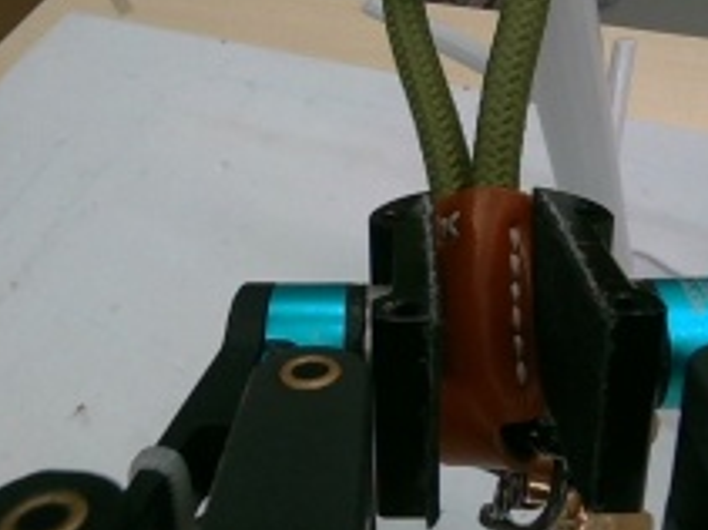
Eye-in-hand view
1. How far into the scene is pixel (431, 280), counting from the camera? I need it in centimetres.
8.7 cm
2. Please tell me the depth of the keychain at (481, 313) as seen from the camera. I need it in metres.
0.101 m
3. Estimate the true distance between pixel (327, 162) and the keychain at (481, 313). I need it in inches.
12.4 in
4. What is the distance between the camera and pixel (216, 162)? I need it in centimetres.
44.3 cm
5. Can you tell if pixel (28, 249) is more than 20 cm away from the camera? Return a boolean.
true
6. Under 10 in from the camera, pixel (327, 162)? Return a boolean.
false
